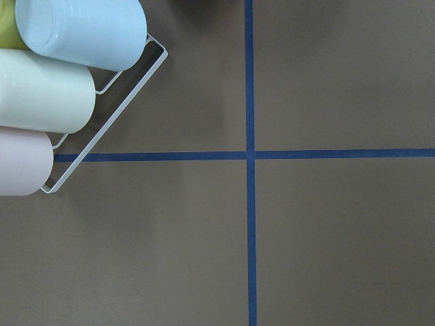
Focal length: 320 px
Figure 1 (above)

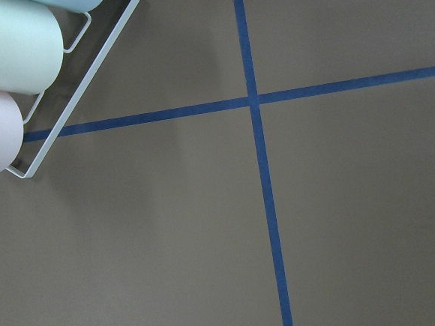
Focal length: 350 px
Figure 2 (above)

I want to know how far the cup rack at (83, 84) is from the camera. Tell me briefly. Roughly 35.6 cm from the viewpoint.
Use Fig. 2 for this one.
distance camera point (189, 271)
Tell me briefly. 35.9 cm from the camera.
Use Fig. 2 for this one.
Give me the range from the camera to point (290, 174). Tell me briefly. Estimated at 35.6 cm.
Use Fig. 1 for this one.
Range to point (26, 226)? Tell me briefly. Around 39.5 cm.
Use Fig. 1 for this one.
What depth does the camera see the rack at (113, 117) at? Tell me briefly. About 38.5 cm from the camera.
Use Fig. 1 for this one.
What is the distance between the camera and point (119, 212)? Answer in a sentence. Its depth is about 38.8 cm.
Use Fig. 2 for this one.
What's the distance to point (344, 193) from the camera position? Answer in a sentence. I'd say 35.4 cm.
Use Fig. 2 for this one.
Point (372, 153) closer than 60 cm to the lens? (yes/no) Yes
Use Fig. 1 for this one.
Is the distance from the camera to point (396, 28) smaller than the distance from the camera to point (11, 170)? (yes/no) No
